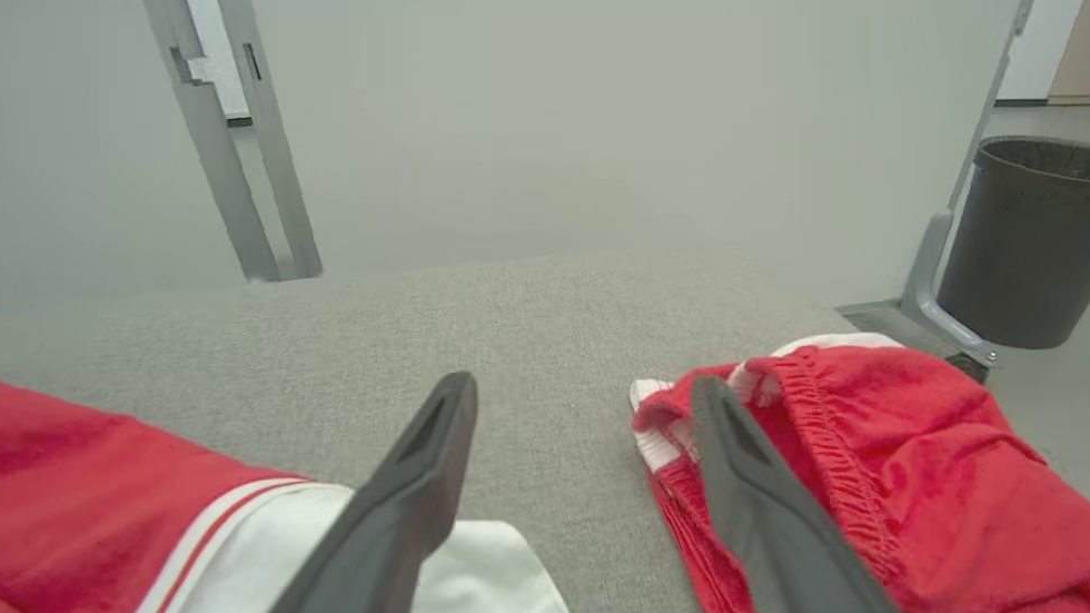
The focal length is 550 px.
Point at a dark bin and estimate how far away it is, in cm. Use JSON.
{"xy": [1059, 241], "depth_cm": 85.8}
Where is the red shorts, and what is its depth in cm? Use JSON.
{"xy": [920, 502], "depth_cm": 18.6}
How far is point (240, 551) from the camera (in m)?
0.163
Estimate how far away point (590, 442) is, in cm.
25.1
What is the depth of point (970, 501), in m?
0.185
